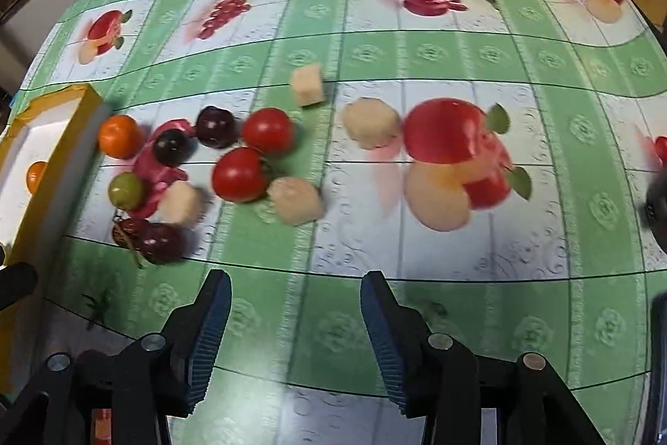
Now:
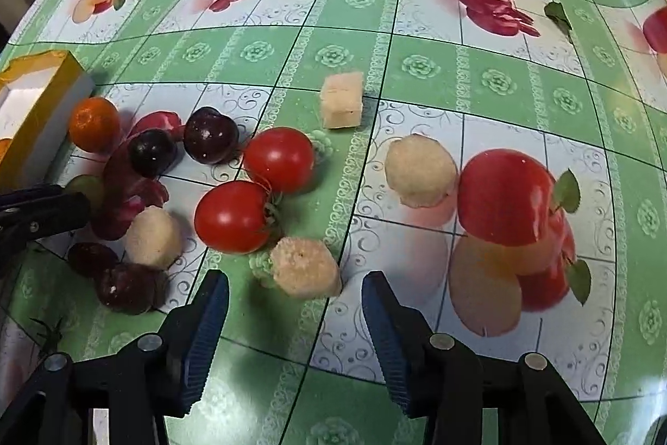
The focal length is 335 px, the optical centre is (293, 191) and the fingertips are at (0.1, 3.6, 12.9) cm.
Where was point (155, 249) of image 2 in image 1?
[183, 210]
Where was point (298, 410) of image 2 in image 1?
[305, 311]
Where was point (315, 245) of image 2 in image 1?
[301, 180]
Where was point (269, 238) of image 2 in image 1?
[266, 183]
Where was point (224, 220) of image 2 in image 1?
[232, 175]
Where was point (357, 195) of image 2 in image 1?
[328, 148]
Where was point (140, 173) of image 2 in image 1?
[164, 164]
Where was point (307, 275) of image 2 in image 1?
[297, 200]
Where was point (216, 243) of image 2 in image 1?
[229, 195]
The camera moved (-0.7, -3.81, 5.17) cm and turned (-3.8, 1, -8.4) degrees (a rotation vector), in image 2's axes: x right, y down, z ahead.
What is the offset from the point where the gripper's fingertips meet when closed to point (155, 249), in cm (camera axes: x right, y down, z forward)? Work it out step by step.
In image 1: (183, 210)
Lens distortion: small
With the camera's turn undone = (183, 210) rotated by (3.8, -1, 8.4) degrees = (177, 171)
Disparity in y = 171 - 249 = -78 px
Pixels from centre = 171 - 191 = -20 px
Depth = (focal length · move down - pixels from centre · move ahead) / disparity = (335 · (-3.81) - (-20) · 5.17) / (-78) = (-1276.35 - (-103.4)) / (-78) = -1172.95 / (-78) = 15.0 cm
Right of the camera ≈ -6.7 cm
Down from the camera ≈ 2.8 cm
Offset = (right, down, depth) - fingertips = (-6.7, 2.8, 15.0) - (0.1, 3.6, 12.9) = (-6.8, -0.8, 2.1) cm
Between the fingers? no
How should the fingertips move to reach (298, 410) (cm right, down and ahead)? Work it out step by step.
In image 1: (305, 311)
Lens distortion: too large to triangulate
Depth by eye ≈ 11.4 cm
Right of the camera ≈ 0.2 cm
Down from the camera ≈ 8.8 cm
Offset = (right, down, depth) - fingertips = (0.2, 8.8, 11.4) - (0.1, 3.6, 12.9) = (0.1, 5.2, -1.5) cm
Between the fingers? no
